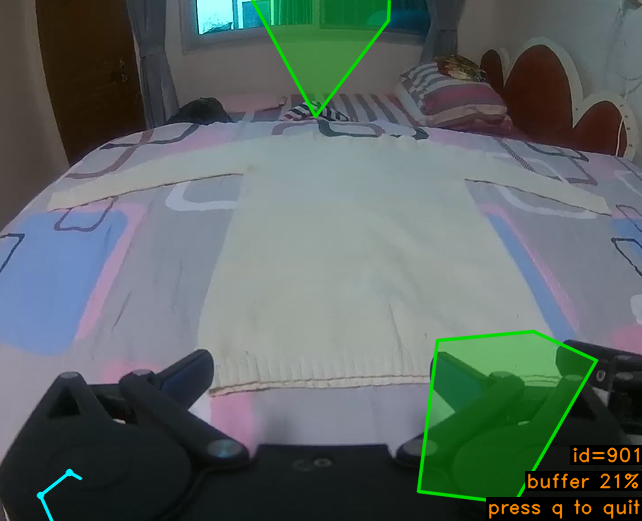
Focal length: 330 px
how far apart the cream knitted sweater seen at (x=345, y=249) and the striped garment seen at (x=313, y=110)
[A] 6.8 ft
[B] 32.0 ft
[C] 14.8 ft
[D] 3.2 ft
[D] 3.2 ft
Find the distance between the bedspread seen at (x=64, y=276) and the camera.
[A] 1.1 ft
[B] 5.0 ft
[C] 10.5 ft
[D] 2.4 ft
[A] 1.1 ft
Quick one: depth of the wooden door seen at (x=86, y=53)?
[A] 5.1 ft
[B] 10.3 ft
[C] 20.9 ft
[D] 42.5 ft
[A] 5.1 ft
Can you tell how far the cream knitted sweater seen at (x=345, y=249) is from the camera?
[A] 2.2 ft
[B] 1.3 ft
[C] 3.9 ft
[B] 1.3 ft
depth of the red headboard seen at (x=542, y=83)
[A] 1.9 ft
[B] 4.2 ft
[B] 4.2 ft
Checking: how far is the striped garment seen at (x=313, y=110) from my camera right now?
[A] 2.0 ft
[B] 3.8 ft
[B] 3.8 ft
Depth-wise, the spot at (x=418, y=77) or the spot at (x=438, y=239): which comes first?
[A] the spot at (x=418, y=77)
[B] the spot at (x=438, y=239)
[B] the spot at (x=438, y=239)
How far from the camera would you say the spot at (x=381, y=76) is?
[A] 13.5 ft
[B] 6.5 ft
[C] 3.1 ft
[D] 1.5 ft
[B] 6.5 ft
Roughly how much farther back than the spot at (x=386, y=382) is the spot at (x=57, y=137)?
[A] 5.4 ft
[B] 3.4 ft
[A] 5.4 ft
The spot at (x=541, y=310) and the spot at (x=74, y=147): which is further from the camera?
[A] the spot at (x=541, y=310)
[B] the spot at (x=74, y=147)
[B] the spot at (x=74, y=147)
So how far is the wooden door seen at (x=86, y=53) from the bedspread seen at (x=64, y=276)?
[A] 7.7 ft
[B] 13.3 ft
[A] 7.7 ft
